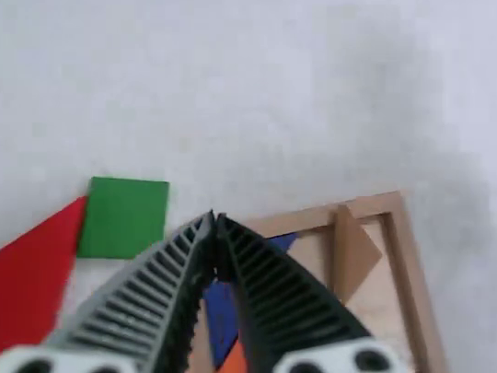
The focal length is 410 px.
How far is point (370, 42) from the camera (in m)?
0.237
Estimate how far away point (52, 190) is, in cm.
19.2
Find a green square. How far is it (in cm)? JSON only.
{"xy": [121, 217], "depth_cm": 18.3}
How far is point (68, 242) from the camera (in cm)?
18.3
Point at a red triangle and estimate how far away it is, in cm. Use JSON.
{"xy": [8, 285], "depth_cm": 17.6}
